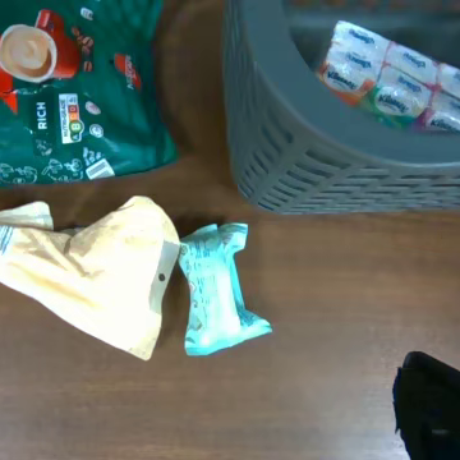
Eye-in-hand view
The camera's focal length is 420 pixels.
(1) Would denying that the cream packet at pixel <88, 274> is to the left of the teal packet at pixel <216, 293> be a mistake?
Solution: yes
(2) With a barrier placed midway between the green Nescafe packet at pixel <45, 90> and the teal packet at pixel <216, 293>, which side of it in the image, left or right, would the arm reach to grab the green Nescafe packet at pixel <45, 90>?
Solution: left
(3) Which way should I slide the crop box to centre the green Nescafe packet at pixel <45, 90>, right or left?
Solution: left
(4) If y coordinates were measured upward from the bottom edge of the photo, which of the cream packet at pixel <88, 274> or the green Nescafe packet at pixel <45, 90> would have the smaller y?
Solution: the cream packet
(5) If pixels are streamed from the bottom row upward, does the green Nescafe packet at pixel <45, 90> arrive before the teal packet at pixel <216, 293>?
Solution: no
